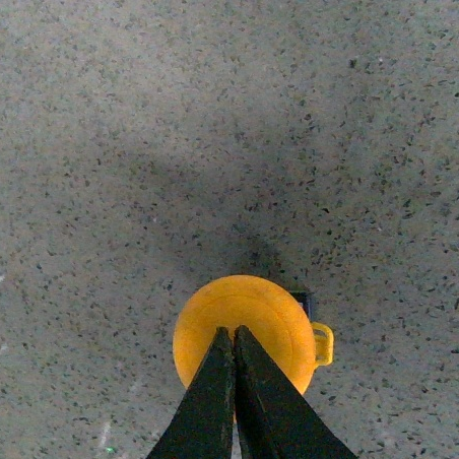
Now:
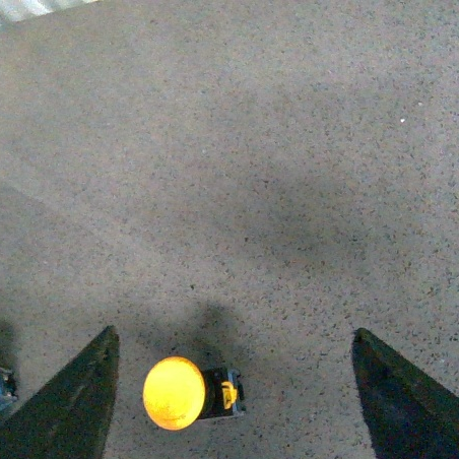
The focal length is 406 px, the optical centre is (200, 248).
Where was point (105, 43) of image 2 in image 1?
out of view
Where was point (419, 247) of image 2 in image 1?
out of view
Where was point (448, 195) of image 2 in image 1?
out of view
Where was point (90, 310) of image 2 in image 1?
[50, 153]
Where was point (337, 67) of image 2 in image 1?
out of view
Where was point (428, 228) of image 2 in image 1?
out of view
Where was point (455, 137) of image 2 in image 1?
out of view
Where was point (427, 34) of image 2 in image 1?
out of view
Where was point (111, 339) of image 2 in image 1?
on the gripper
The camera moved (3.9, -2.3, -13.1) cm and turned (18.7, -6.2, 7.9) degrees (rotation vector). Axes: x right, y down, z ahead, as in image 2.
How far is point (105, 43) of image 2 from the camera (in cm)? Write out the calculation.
Same point in image 1: out of view, so can't triangulate
Depth by eye ~ 48.4 cm
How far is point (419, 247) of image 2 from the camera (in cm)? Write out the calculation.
Same point in image 1: out of view, so can't triangulate
Depth by eye ~ 24.9 cm
